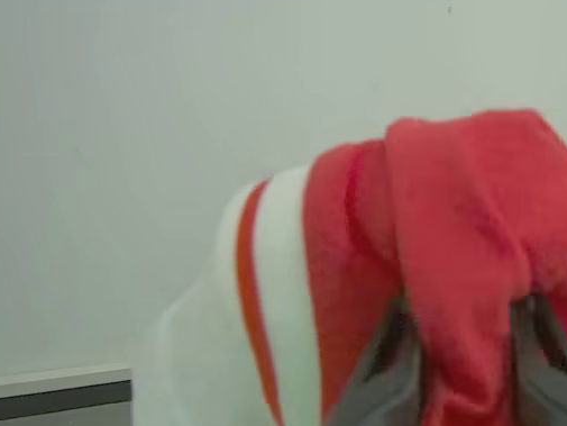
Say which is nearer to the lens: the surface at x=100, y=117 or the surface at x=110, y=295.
the surface at x=100, y=117
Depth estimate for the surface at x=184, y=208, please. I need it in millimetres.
732 millimetres
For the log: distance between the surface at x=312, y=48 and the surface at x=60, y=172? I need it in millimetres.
306 millimetres
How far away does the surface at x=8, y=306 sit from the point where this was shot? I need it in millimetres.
735 millimetres
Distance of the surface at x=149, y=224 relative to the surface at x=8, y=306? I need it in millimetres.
182 millimetres
